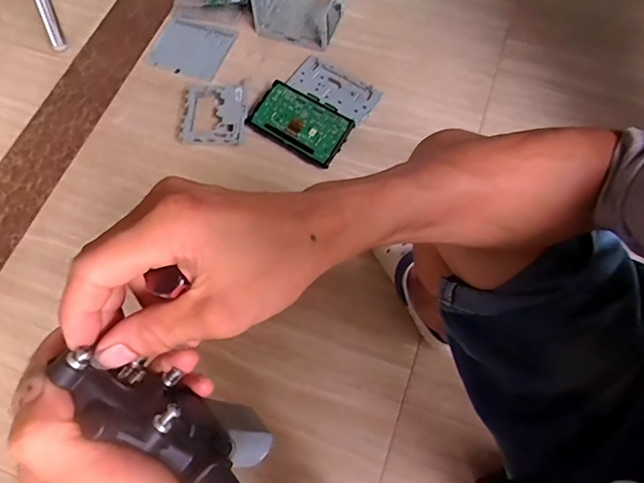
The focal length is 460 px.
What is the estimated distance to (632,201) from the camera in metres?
0.281

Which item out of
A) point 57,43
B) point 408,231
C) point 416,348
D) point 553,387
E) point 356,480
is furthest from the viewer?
point 57,43

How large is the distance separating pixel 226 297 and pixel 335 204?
0.078m

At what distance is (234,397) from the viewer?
30.75 inches

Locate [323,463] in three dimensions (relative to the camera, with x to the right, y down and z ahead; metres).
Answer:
(0.002, 0.354, 0.738)

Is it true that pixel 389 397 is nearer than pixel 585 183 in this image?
No

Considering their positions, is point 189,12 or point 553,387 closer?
point 553,387

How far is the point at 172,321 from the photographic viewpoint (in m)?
0.217

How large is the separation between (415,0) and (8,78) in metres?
0.936

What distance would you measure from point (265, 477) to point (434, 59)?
0.883 m

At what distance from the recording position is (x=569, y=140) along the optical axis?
0.306m

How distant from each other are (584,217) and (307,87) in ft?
2.569

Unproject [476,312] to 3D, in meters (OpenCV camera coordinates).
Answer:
(0.138, 0.064, 0.415)

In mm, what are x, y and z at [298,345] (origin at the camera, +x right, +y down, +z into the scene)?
(-41, 183, 814)

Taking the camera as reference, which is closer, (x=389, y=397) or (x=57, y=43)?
(x=389, y=397)

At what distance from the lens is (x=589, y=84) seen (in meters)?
0.960

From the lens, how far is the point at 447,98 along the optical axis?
987 millimetres

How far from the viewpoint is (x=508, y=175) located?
0.294m

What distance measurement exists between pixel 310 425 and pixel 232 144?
0.560 meters

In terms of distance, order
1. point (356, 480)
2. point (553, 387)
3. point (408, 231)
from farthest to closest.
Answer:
point (356, 480) → point (553, 387) → point (408, 231)

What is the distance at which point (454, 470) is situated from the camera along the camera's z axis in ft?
2.402

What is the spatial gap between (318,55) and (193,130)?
32.1 centimetres

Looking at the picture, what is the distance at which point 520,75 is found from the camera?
99.2cm
